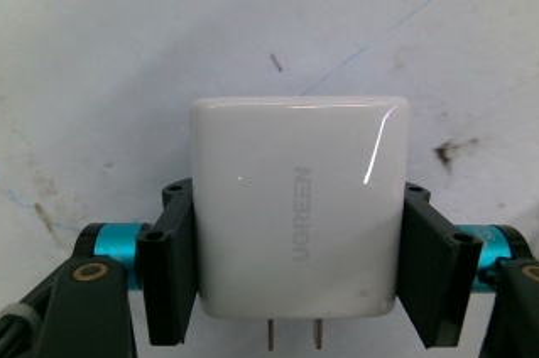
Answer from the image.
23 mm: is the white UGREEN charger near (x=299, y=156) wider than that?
Yes
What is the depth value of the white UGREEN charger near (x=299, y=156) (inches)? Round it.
Roughly 3 in
